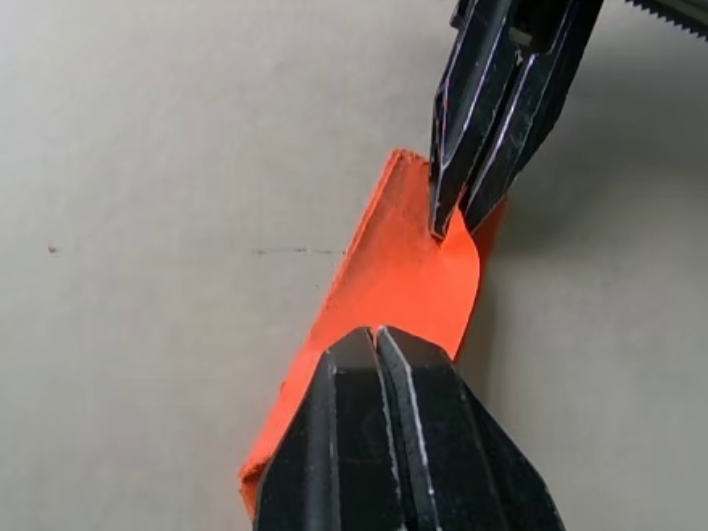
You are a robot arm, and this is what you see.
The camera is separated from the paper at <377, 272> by 166 millimetres.
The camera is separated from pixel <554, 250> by 179 millimetres.
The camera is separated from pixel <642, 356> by 164 millimetres.
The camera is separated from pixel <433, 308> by 160 millimetres.
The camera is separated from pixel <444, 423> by 67 millimetres.
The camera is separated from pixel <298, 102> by 199 millimetres.
